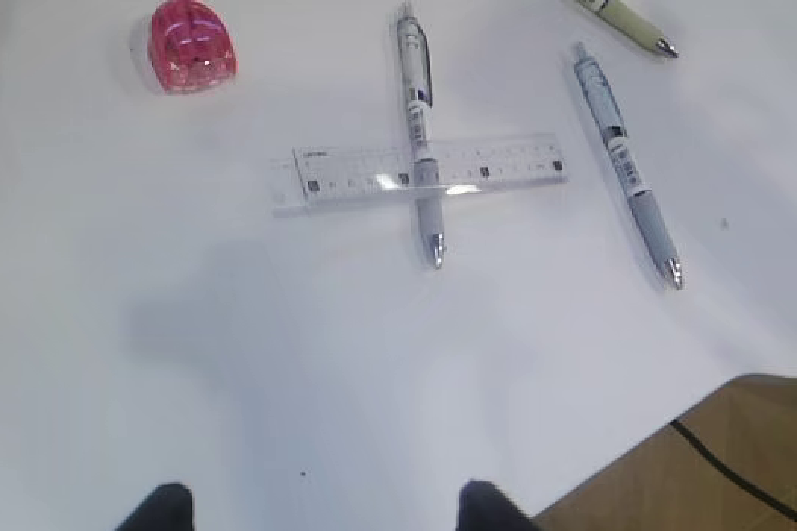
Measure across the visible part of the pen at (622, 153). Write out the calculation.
True span ≈ 14.8 cm
Opposite edges: (578, 45), (677, 288)
Span in pixels = sqrt((677 - 578)^2 + (288 - 45)^2) = 262 px
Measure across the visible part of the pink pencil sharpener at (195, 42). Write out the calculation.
True span ≈ 3.8 cm
Opposite edges: (148, 54), (228, 34)
Span in pixels = sqrt((228 - 148)^2 + (54 - 34)^2) = 82 px
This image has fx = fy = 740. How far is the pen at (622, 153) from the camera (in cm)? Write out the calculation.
Distance = focal length * true span / span in pixels = 740 * 14.8 / 262 = 41.8 cm
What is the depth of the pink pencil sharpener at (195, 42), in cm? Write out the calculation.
Distance = focal length * true span / span in pixels = 740 * 3.8 / 82 = 34.3 cm
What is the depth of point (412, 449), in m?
0.338
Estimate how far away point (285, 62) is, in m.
0.377
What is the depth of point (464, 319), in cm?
36.4
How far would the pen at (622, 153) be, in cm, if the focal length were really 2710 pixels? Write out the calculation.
Distance = focal length * true span / span in pixels = 2710 * 14.8 / 262 = 153.1 cm
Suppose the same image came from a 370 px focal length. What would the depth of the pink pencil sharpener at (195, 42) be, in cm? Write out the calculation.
Distance = focal length * true span / span in pixels = 370 * 3.8 / 82 = 17.1 cm
